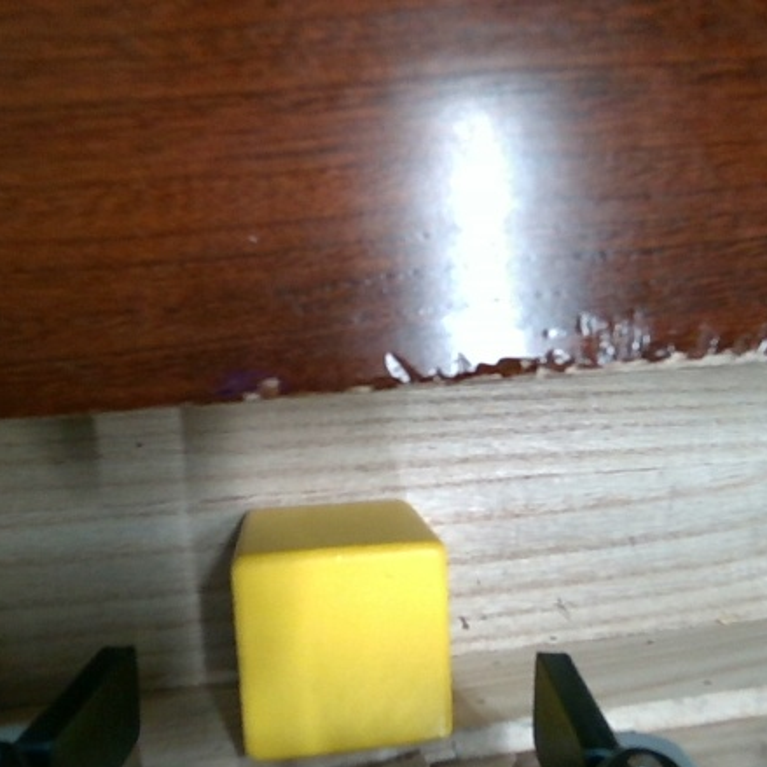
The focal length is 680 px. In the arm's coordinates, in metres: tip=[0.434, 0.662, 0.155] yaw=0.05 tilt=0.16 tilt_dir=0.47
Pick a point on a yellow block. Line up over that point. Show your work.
Yellow block: at (341, 631)
Spot straight below the gripper: (342, 668)
Error right in the image ≈ -0.001 m
Error up in the image ≈ 0.013 m
Image right, in the arm's axes = (cos(yaw), sin(yaw)) = (cos(0.05), sin(0.05)) = (0.999, 0.050)
Image up, in the arm's axes = (-sin(yaw), cos(yaw)) = (-0.050, 0.999)
Move = error right · image right + error up · image up = -0.001 · (0.999, 0.050) + 0.013 · (-0.050, 0.999) = (-0.002, 0.013) m
Target = tip + move = (0.434, 0.662) + (-0.002, 0.013) = (0.432, 0.675) m
Distance to move = √((-0.002)² + 0.013²) = 0.013 m
Lined up to begin with (within 0.02 m)? 0.013 < 0.02, so yes
